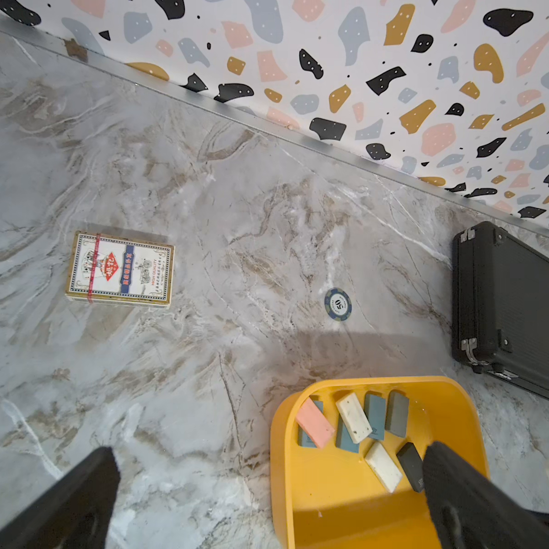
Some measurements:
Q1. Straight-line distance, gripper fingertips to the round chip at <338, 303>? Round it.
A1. Approximately 12 inches

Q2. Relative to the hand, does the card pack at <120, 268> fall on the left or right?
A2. Left

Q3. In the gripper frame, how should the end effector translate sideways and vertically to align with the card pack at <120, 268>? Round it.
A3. 6 inches to the left and 1 inch down

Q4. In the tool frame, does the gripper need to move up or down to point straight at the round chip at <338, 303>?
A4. Down

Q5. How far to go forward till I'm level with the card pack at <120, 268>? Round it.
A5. Approximately 8 inches

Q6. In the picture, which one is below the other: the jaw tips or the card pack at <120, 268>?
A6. The jaw tips

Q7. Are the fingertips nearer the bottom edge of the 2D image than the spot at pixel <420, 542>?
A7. No

